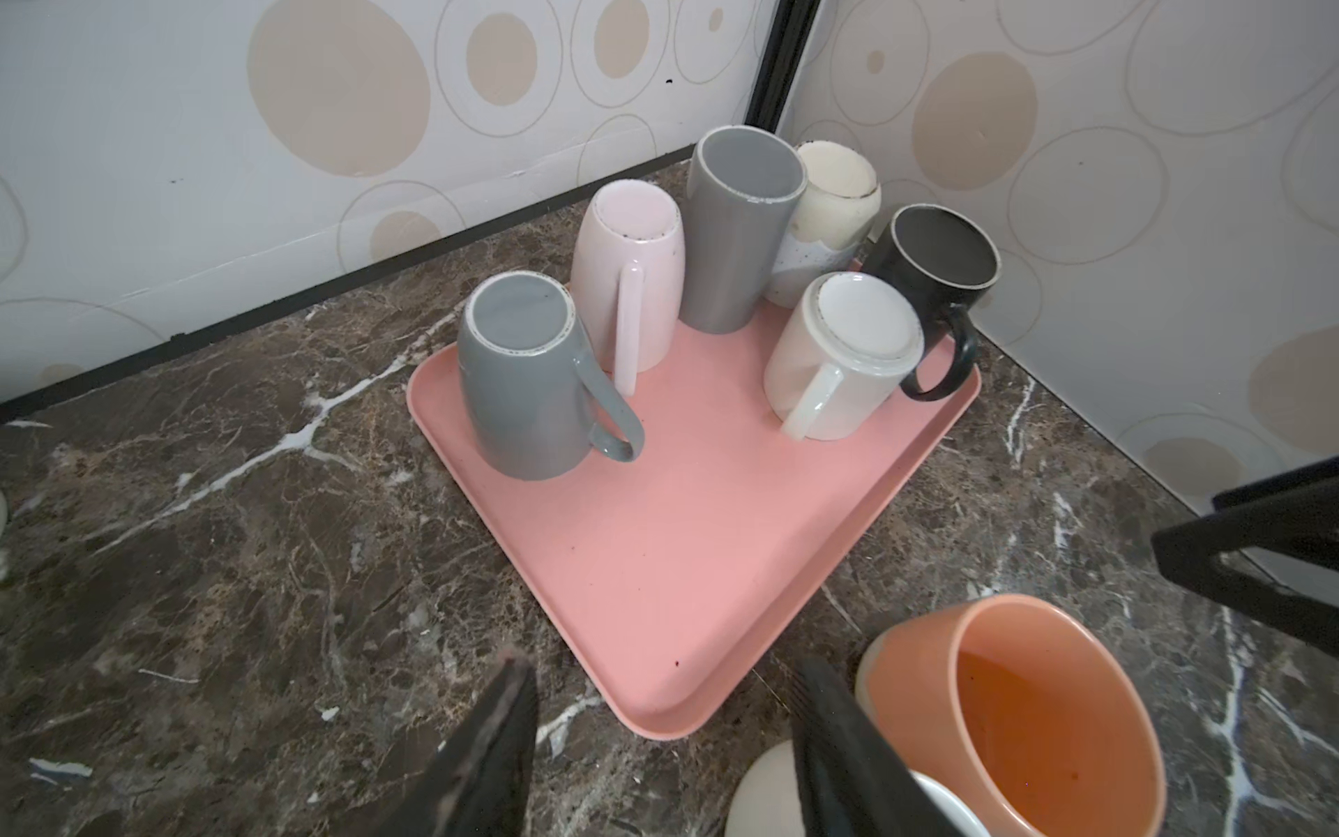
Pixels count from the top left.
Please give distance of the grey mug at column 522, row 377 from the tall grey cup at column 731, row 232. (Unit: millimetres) 166 millimetres
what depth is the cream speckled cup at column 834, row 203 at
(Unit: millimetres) 334 millimetres
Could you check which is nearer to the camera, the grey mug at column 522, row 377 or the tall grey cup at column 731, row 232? The grey mug
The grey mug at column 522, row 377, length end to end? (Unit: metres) 0.112 metres
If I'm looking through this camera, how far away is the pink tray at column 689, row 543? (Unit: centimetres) 29.4 centimetres
